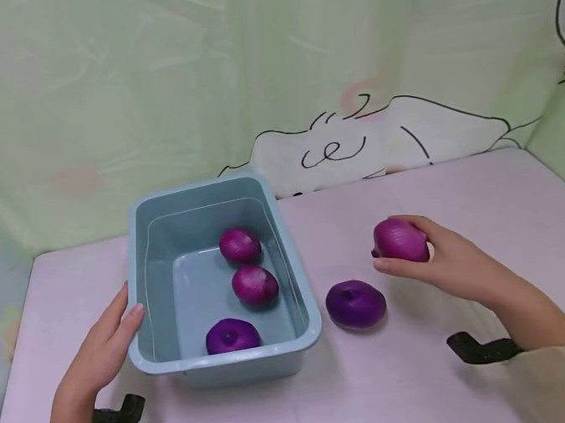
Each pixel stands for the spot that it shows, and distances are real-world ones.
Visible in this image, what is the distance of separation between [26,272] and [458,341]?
2.439ft

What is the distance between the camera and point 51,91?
0.502m

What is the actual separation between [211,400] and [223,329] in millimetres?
112

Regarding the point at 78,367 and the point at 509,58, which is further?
the point at 509,58

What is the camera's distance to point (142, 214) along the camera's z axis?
611mm

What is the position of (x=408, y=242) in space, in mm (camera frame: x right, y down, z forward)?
(148, 42, 547)

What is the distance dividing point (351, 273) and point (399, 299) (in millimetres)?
80

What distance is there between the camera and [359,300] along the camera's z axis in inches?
24.16

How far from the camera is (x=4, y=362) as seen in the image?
600mm

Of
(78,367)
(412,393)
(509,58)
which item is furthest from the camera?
(509,58)

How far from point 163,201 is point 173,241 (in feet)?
0.402

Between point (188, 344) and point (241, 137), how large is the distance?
38.0 centimetres

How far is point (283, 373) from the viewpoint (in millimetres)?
590

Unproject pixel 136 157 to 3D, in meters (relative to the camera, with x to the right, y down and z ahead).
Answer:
(-0.244, -0.102, 0.646)

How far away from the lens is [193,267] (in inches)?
28.40

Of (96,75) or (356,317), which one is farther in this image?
(356,317)

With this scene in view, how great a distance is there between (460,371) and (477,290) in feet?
0.577

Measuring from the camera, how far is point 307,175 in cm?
83.4

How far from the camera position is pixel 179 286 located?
2.288 ft

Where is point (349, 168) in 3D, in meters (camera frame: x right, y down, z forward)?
(0.125, -0.093, 0.841)

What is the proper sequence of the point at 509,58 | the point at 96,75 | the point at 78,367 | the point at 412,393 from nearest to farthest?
the point at 78,367 < the point at 96,75 < the point at 412,393 < the point at 509,58

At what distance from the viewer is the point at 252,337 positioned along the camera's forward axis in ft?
1.950
